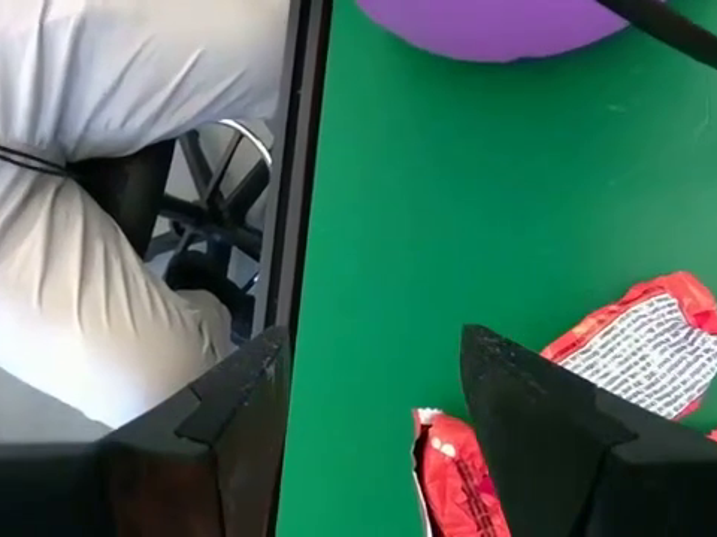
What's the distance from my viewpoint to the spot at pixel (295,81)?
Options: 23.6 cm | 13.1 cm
23.6 cm
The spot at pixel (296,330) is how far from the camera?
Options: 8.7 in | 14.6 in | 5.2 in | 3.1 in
8.7 in
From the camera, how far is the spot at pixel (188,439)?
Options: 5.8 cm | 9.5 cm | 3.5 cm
5.8 cm
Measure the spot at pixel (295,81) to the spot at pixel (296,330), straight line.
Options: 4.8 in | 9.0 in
4.8 in
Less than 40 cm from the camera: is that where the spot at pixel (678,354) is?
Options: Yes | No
Yes
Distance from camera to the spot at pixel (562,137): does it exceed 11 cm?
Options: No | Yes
Yes
